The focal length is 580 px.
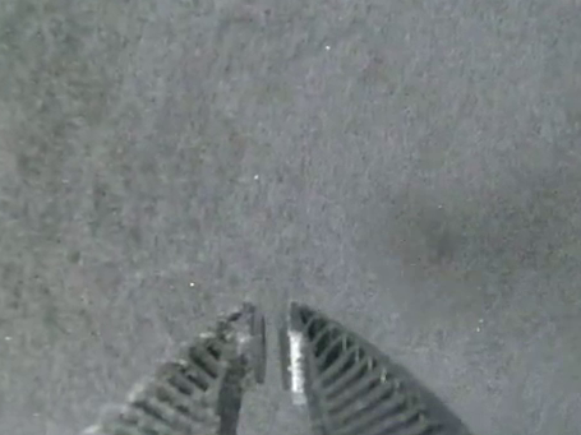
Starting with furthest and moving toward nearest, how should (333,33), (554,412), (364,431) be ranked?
(554,412)
(333,33)
(364,431)

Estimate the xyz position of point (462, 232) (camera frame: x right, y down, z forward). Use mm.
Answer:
(53, 5, 177)

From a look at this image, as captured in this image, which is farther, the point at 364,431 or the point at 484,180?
the point at 484,180

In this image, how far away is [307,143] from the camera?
0.563 ft

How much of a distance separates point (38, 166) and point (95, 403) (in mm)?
75

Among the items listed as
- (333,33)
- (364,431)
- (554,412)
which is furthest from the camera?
(554,412)

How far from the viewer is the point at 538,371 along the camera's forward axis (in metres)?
0.19

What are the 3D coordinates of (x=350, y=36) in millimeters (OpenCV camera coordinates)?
(17, -52, 167)

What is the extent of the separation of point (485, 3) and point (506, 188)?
5.4cm

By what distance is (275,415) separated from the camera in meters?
0.19

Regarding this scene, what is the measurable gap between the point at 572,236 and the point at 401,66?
0.07m

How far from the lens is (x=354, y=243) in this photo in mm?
177

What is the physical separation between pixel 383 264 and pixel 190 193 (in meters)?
0.06

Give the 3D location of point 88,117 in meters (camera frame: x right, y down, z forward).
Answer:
(-0.057, -0.028, 0.169)

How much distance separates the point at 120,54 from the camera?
0.17 m

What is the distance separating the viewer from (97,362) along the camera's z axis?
181 mm

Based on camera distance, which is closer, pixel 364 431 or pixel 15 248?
pixel 364 431

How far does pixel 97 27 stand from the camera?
6.50 inches

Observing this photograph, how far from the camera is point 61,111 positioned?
168mm

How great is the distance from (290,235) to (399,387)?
3.23 inches

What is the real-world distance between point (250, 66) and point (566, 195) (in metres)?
0.10

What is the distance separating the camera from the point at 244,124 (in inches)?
6.70
